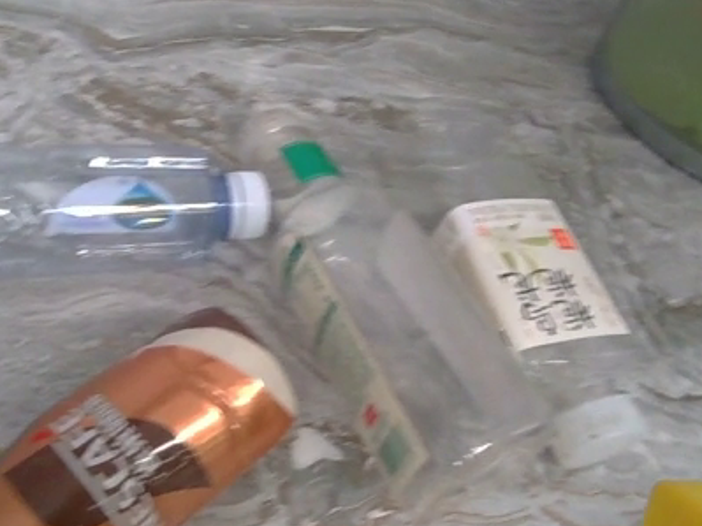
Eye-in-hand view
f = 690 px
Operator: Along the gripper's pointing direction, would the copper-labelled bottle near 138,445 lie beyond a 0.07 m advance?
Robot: Yep
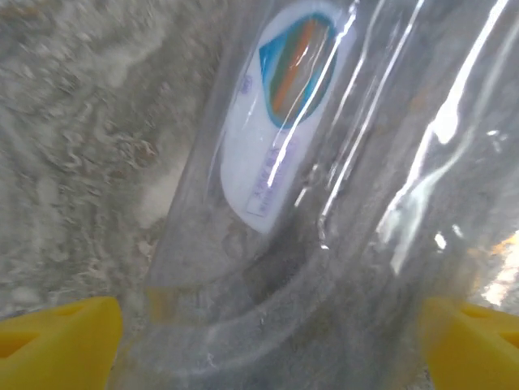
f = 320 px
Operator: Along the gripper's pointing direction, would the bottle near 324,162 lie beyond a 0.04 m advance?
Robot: Nope
